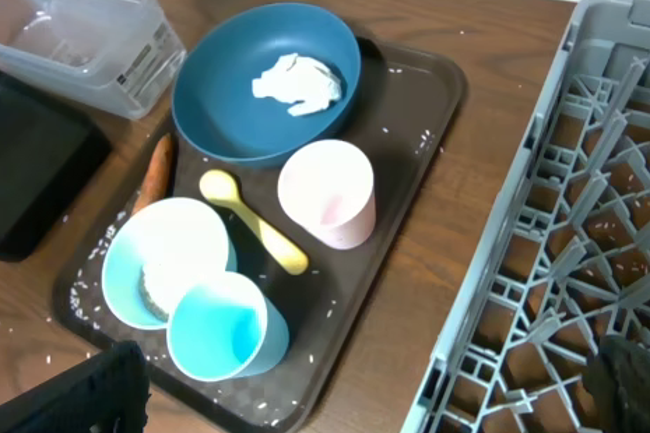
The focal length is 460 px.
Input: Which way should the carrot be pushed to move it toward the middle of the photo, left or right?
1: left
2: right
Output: 2
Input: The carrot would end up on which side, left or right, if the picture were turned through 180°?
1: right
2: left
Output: 1
